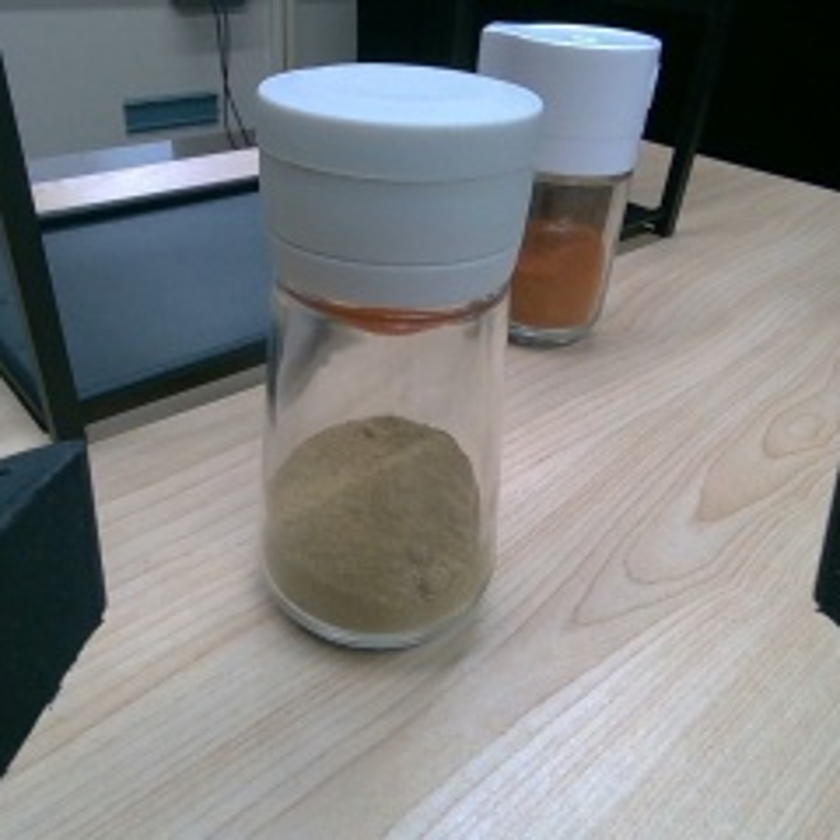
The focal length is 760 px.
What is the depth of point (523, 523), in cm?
26.8
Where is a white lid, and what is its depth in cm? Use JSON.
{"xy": [397, 141], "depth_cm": 13.9}
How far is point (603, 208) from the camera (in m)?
0.335
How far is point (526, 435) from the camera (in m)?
0.314
